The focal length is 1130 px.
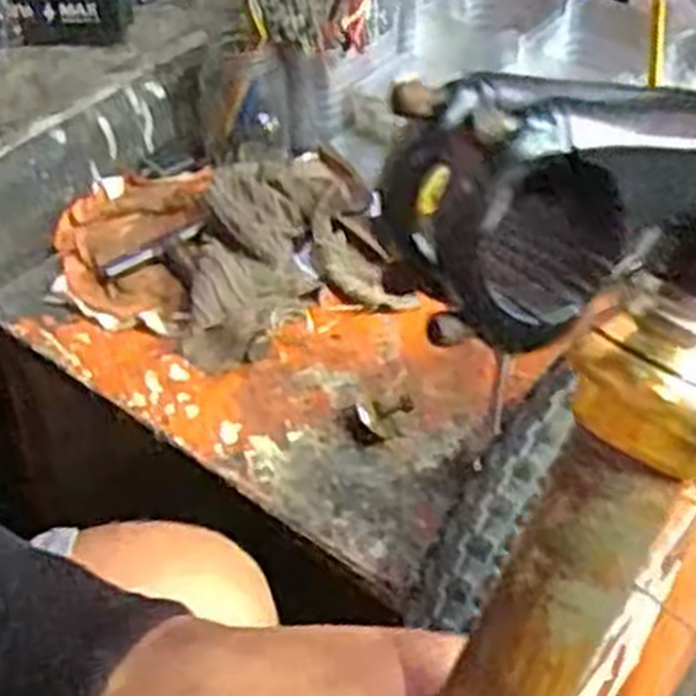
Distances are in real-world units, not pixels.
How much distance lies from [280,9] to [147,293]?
22.8 centimetres

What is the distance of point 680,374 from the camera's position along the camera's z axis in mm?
250

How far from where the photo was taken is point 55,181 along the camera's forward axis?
0.767 meters

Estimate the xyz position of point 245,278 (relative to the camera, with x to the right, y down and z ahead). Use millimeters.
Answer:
(-66, -45, 725)

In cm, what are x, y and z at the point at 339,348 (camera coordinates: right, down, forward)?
(-0.6, -0.1, 71.9)

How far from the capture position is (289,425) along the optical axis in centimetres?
66.7

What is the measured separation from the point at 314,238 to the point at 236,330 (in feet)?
0.321

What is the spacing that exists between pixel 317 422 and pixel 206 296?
111 mm

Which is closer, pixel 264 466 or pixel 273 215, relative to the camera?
pixel 264 466

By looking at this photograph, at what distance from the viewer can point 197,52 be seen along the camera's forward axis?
0.826 meters

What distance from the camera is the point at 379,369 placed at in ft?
2.289

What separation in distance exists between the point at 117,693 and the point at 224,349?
0.397 metres

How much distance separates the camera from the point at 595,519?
0.261 m

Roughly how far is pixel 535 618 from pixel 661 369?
6.5 centimetres

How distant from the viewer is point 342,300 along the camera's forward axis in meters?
0.744

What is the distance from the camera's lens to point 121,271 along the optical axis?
75.0 centimetres

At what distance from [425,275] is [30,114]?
23.35 inches

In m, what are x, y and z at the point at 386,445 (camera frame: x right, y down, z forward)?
(0.022, 0.055, 0.656)

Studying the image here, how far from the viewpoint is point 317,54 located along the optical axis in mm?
793

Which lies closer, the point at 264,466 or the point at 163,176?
the point at 264,466
